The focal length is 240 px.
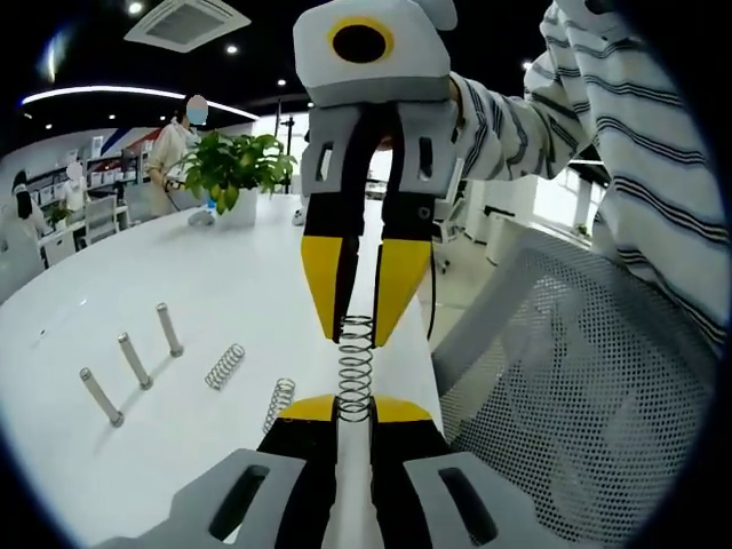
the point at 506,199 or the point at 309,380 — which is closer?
the point at 309,380

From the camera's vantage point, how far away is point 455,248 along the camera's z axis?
3.93 metres

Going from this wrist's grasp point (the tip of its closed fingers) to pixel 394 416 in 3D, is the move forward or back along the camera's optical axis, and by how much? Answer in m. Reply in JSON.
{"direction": "back", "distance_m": 0.035}

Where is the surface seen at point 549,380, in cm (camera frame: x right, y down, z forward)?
(14.4, 7.3, 13.0)

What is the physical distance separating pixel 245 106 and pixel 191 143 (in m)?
4.62

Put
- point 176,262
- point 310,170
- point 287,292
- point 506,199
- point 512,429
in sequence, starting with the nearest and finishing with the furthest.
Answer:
point 310,170 → point 512,429 → point 287,292 → point 176,262 → point 506,199

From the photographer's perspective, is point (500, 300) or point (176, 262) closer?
point (500, 300)

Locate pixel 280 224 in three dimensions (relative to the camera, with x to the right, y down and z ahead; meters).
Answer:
(-0.265, -0.201, 0.765)

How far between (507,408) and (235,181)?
77.4 cm

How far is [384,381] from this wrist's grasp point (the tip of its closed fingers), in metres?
0.10

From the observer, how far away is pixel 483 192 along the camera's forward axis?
12.597 ft

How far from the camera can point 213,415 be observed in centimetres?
14.6

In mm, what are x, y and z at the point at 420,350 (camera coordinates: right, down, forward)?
(67, 73, 254)

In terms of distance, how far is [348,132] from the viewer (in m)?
0.11

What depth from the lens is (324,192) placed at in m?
0.11

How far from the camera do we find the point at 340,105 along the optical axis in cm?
11.0

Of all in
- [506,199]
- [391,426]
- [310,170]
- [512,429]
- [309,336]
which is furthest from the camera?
[506,199]

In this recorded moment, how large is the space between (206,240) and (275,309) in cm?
43.8

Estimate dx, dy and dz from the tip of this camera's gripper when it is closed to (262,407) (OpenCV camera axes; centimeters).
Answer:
(-8.2, 4.1, 5.0)

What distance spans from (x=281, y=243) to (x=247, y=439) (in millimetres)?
503

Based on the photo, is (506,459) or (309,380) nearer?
(506,459)

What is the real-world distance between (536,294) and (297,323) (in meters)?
0.26

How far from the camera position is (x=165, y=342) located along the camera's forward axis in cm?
20.5

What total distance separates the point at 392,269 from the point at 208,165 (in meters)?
0.71

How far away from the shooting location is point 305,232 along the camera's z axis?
109mm

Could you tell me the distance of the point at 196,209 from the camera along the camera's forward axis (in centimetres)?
113.4

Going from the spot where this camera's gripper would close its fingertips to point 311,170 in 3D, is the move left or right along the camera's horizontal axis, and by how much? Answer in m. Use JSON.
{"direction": "left", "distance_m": 0.028}
